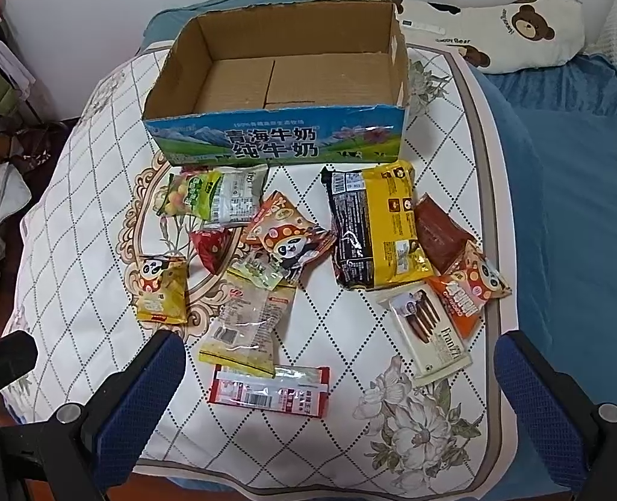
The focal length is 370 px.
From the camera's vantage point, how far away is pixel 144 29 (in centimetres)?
131.9

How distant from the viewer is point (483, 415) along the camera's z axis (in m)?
0.360

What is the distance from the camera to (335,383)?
1.238 feet

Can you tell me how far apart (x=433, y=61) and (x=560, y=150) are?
0.511 meters

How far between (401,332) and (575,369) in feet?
1.634

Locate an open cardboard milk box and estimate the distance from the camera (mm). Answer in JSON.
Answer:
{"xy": [275, 136], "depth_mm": 417}

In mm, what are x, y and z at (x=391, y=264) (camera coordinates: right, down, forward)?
(87, 16, 390)

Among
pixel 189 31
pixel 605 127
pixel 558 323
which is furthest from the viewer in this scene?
pixel 605 127

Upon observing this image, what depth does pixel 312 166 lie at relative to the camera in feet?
1.545

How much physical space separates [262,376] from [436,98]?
0.459 m

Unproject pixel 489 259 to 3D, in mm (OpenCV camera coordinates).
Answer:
(214, 13, 410)

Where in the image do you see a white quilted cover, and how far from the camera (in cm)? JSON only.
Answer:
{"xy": [89, 251], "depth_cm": 45.2}

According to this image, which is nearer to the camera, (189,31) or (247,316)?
(247,316)

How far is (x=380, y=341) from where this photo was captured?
0.387 metres

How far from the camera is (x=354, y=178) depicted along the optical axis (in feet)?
1.435

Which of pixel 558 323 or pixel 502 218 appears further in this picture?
pixel 558 323

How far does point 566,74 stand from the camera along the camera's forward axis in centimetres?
91.8

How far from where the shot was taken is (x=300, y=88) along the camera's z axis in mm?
526

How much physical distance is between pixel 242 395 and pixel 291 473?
0.111m
